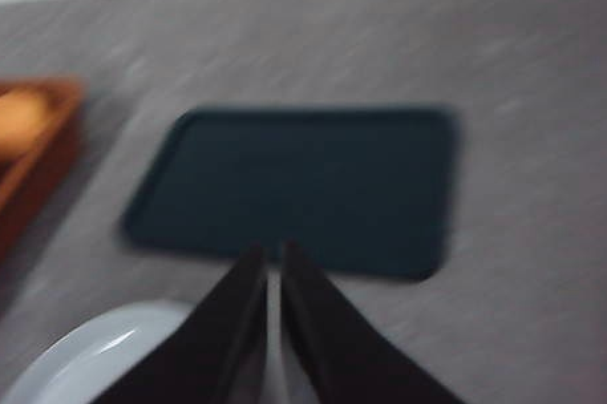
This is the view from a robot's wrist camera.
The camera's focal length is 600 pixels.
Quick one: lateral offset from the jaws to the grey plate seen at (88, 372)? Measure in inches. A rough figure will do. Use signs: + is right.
-5
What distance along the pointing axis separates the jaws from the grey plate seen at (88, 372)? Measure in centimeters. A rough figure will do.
22
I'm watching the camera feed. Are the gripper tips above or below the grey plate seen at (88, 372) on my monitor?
above
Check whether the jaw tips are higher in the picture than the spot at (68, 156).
no
